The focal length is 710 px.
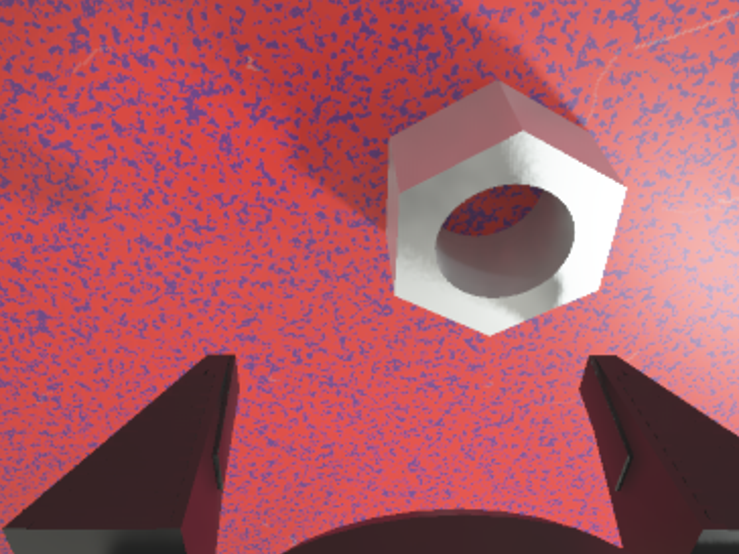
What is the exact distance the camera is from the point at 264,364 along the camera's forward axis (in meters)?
0.171

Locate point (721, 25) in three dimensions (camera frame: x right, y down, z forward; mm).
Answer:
(61, -44, 127)

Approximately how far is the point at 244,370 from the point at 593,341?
0.278 ft

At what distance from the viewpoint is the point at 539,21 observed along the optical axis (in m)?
0.124

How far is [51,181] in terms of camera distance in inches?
5.40

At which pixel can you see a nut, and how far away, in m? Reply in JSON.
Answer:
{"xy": [516, 254], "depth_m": 0.144}

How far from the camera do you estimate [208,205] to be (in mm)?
143

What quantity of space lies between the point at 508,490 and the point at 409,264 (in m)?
0.108

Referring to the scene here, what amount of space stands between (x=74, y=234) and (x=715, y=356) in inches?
6.02

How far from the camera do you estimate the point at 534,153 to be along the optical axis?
11.7 cm

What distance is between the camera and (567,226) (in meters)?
0.132

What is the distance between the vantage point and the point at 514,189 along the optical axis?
0.145 metres

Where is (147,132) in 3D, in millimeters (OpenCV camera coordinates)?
(-42, -27, 132)

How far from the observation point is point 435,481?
20.5cm
